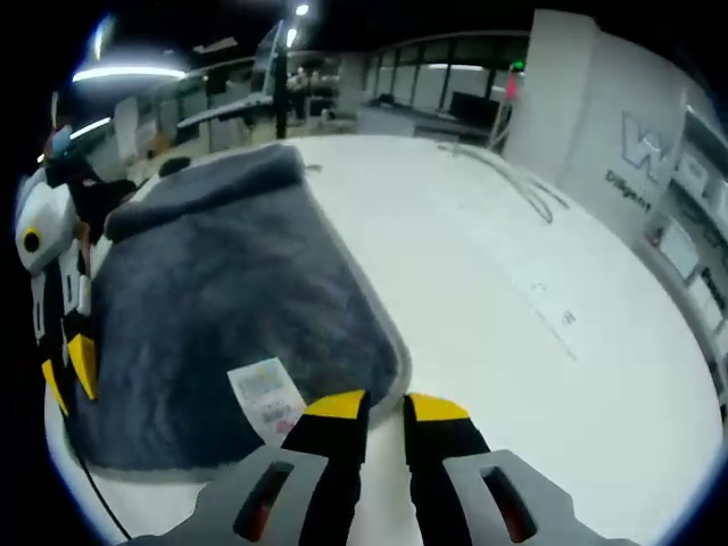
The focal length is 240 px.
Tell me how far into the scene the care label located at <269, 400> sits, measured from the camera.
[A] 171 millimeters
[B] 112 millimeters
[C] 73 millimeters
B
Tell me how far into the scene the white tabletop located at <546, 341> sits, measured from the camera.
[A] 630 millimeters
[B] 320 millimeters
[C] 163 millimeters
C
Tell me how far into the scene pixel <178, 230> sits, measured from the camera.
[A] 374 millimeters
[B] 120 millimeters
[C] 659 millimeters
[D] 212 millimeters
D
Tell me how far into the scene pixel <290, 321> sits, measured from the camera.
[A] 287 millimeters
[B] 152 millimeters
B
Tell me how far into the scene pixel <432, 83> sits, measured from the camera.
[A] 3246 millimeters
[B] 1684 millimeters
A
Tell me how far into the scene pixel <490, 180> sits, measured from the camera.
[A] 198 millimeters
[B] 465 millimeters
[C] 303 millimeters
B
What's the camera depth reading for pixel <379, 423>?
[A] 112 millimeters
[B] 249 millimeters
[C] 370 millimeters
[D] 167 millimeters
A
